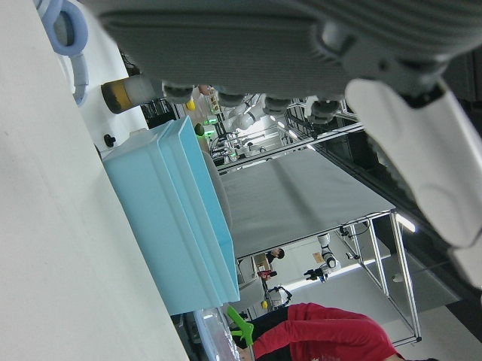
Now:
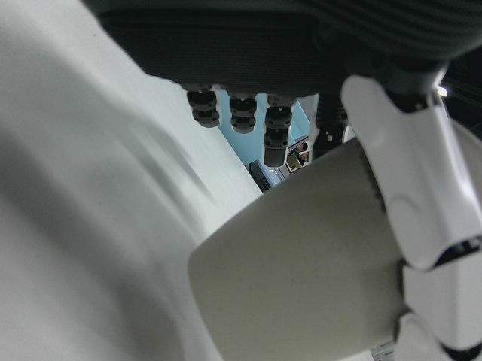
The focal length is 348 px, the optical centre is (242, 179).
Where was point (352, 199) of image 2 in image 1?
out of view
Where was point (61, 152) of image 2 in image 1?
out of view
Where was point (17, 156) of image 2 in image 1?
out of view
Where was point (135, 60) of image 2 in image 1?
on the gripper
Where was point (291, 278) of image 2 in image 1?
out of view
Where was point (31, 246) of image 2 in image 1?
out of view
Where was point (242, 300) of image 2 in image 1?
out of view
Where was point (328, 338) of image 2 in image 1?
out of view
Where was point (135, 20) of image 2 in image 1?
on the gripper
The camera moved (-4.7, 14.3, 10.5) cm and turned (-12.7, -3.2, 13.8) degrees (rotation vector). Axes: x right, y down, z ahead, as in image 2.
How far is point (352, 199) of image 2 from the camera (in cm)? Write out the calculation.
In image 1: out of view, so can't triangulate
Depth ≈ 10.0 cm
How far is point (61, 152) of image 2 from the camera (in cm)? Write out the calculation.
In image 1: out of view, so can't triangulate
Depth ≈ 13.9 cm
